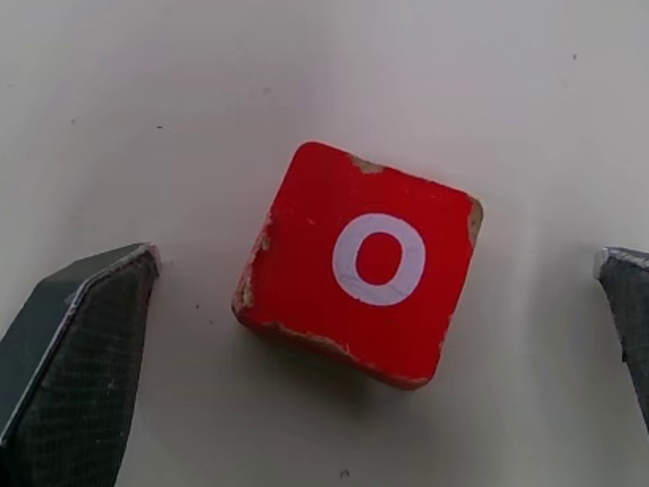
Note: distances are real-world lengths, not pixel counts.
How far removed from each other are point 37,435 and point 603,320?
8.6 cm

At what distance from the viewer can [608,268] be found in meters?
0.10

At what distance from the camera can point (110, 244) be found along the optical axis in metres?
0.10

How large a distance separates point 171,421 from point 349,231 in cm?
3.8

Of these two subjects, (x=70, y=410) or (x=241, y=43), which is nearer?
(x=70, y=410)

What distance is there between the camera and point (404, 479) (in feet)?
0.31

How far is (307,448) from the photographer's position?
0.308 feet

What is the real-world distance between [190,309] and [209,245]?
11 mm

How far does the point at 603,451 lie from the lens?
0.10 metres

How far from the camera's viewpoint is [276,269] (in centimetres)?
8.9

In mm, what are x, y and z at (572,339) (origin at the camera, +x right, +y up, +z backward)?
(39, -15, -103)

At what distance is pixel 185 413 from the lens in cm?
9.2

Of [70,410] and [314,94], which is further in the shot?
[314,94]

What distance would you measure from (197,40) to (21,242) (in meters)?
0.05

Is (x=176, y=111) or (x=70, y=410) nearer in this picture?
(x=70, y=410)

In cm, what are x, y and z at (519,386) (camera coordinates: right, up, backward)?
(3.0, -2.2, -10.0)

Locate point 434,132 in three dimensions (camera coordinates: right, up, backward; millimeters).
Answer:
(19, 20, -111)

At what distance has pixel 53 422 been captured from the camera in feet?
0.20

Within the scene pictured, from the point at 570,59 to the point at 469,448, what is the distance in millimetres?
72

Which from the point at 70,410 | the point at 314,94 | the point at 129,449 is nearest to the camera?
the point at 70,410

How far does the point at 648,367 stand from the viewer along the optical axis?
0.09m

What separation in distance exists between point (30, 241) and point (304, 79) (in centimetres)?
5.4

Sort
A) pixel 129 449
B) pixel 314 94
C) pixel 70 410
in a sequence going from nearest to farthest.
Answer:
pixel 70 410 → pixel 129 449 → pixel 314 94
